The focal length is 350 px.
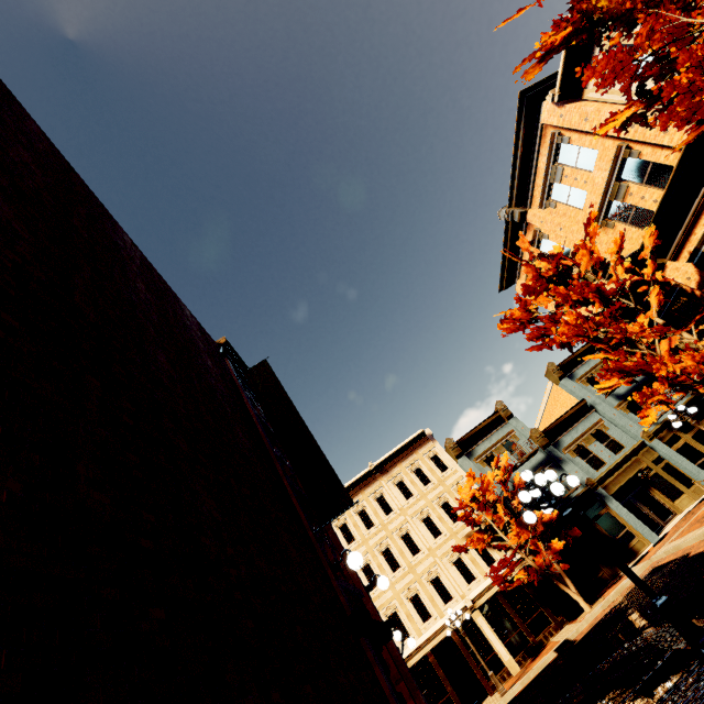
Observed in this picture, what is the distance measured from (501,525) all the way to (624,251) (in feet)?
52.5

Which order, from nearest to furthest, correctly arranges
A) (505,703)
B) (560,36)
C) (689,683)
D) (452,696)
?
(689,683) < (560,36) < (505,703) < (452,696)

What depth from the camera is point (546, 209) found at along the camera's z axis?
733 inches

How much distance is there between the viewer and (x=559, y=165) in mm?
16719

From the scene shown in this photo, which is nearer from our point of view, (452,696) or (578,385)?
(452,696)

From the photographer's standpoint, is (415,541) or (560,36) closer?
(560,36)

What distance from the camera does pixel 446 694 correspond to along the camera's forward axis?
18.3m

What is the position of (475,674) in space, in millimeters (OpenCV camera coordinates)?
(6861, 17899, 19516)

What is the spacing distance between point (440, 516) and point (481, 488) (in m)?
4.33

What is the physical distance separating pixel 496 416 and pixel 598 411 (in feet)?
22.9

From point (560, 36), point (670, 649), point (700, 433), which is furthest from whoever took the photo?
point (700, 433)

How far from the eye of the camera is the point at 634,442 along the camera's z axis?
918 inches

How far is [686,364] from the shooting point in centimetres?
1117

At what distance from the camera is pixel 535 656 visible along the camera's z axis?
1852 centimetres

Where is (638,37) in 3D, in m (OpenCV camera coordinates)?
(5.25, -5.76, 6.45)

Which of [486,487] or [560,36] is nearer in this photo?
[560,36]

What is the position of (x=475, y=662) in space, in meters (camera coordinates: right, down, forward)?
(6.61, 16.59, 18.80)

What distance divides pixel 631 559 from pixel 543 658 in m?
8.03

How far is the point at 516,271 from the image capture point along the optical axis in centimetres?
2292

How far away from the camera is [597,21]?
23.0 feet

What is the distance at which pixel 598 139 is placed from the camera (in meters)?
14.7

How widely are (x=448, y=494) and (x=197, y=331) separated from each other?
21409 mm

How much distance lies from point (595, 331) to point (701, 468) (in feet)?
56.6
